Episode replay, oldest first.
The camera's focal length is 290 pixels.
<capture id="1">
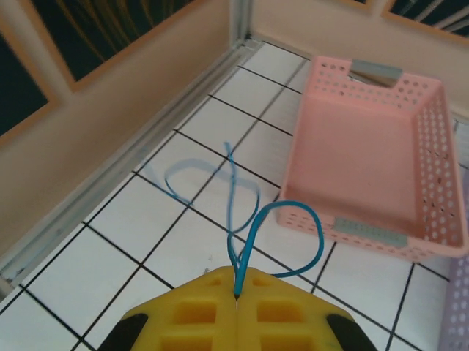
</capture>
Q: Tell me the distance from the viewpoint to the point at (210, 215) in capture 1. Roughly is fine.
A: 16 in
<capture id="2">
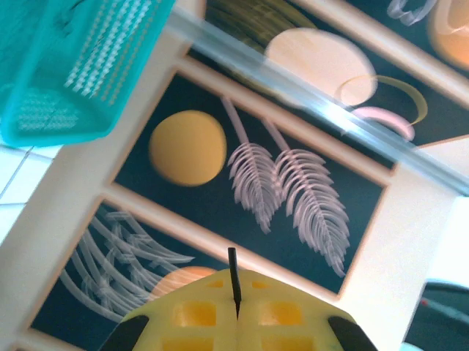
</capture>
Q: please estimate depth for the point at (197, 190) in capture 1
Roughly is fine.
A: 17 in
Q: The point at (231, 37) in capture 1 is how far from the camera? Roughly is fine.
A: 26 in
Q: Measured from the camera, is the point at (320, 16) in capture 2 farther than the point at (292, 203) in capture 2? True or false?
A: false
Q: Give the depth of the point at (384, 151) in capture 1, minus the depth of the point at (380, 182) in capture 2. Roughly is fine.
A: -11 in
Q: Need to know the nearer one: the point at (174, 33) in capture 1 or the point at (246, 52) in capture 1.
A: the point at (174, 33) in capture 1
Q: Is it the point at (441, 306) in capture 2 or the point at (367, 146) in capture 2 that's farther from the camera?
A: the point at (441, 306) in capture 2
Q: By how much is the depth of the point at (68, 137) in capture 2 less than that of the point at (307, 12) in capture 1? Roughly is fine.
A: 8 in
